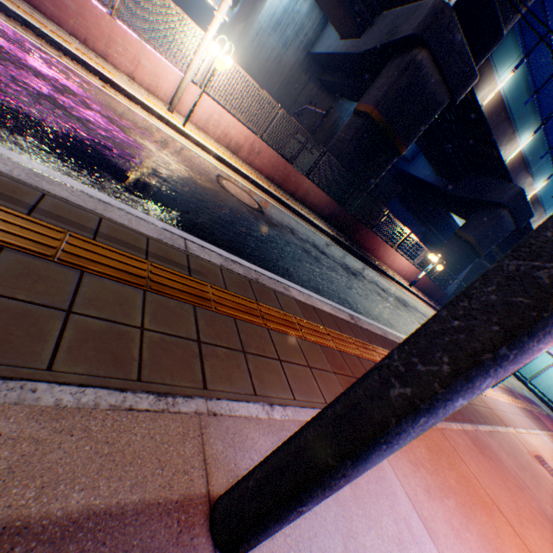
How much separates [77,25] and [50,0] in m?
0.59

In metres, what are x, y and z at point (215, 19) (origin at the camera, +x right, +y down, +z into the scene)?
(-1.61, -6.78, 7.29)

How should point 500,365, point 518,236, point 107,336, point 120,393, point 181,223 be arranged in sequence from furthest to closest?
point 518,236 → point 181,223 → point 107,336 → point 120,393 → point 500,365

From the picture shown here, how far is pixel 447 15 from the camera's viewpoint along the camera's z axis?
10898mm

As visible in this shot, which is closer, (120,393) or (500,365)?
(500,365)

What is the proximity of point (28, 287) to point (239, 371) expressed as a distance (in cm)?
117

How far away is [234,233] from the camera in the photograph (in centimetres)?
437

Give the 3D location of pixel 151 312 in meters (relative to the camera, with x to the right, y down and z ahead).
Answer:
(-0.75, 0.22, 1.66)

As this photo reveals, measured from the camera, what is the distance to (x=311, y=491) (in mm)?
829

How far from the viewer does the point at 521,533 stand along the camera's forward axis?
249 centimetres

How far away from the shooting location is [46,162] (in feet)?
8.36

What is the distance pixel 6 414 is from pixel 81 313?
1.75 ft

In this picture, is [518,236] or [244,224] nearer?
[244,224]

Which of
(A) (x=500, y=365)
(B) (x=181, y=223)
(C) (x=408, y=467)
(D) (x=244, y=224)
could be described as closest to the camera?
(A) (x=500, y=365)

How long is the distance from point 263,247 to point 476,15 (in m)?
14.7

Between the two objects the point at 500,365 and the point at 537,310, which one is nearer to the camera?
the point at 537,310

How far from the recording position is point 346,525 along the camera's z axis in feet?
4.61

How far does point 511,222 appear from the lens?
20.6 metres

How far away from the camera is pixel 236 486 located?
3.38ft

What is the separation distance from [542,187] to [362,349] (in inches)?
1033

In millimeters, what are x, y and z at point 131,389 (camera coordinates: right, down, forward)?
(-646, 503, 1233)

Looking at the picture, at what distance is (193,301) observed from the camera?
199 cm

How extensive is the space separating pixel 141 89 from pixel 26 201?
8.42 metres
